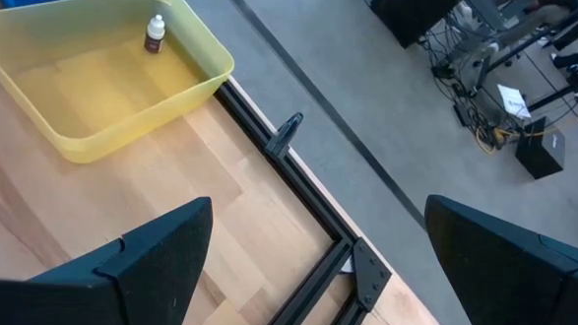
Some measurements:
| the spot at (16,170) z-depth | 0.27 m |
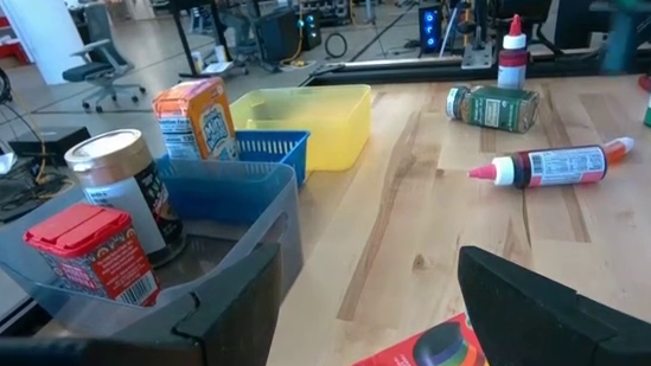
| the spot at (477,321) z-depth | 0.09 m |
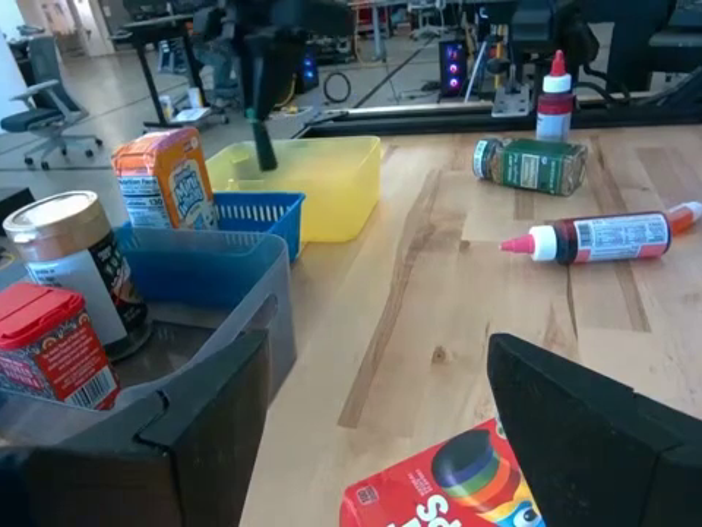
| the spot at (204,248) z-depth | 0.36 m |
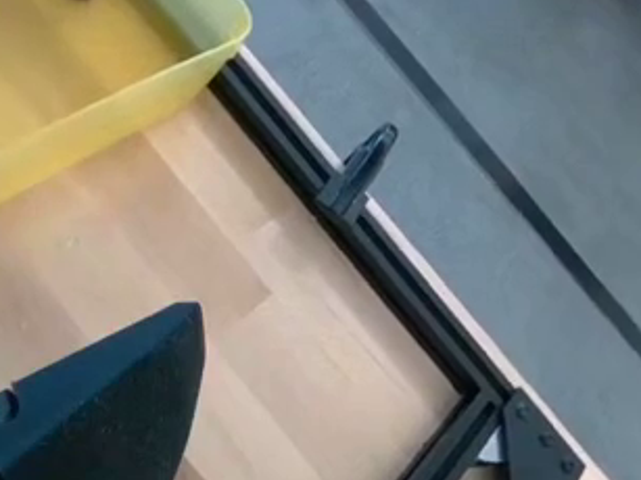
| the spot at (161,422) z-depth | 0.09 m |
